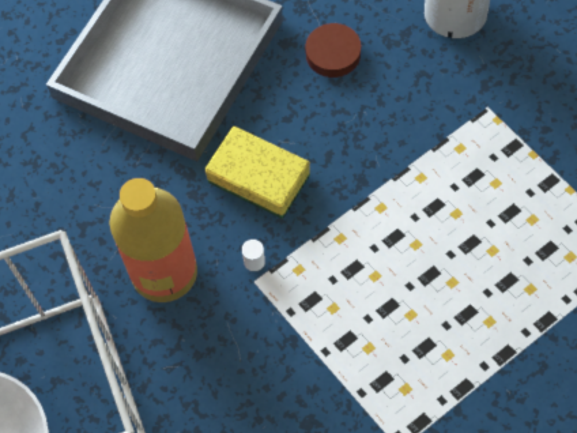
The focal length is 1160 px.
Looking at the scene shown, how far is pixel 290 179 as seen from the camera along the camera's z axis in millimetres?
1107

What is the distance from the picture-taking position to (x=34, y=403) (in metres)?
1.006

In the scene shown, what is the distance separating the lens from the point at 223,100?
115.2cm

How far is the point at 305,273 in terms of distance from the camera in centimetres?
109.2

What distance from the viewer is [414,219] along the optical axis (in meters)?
1.113

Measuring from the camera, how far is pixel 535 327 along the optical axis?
1.059 meters

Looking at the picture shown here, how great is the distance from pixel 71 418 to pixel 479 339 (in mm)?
379

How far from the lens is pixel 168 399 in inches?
41.02

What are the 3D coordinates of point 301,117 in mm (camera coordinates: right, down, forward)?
(13, -99, 1169)

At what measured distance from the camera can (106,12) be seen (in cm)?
121.7

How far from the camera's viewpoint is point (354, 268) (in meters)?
1.092

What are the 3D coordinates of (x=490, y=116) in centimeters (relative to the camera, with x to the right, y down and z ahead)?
(20.1, -9.9, 116.0)

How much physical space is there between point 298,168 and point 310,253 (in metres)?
0.083

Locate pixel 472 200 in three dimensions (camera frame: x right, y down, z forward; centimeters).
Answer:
(17.8, -1.5, 111.9)
